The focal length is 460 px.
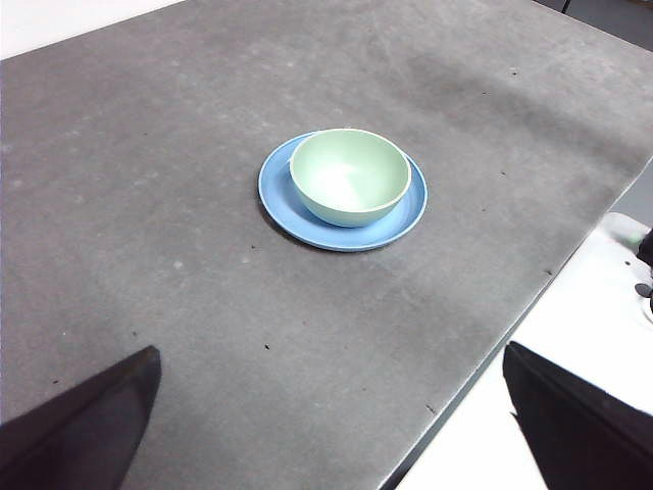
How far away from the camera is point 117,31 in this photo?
0.778 metres

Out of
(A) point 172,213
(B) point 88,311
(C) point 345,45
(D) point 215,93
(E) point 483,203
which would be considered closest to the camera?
(B) point 88,311

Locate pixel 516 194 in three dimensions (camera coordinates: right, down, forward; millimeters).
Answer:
(235, -66, 598)

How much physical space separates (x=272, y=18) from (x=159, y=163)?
1.366 ft

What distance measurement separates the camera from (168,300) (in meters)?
0.462

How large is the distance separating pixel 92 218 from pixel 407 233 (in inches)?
14.11

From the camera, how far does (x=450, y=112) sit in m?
0.701

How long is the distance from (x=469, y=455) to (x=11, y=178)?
582 mm

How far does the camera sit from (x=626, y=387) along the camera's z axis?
43.7 centimetres

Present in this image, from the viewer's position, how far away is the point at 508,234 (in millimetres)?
553

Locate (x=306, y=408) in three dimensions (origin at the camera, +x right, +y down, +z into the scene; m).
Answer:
(-0.024, 0.142, 0.404)

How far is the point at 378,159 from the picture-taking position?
0.559 metres

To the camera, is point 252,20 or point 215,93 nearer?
point 215,93

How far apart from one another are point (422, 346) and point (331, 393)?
102mm

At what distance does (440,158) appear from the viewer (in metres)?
0.634

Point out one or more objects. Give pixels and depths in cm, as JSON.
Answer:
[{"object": "blue plate", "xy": [281, 199], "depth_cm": 54.5}, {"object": "green bowl", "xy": [351, 176], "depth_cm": 57.1}]

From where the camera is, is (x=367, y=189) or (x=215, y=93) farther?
(x=215, y=93)

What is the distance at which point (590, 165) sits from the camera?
2.114 ft
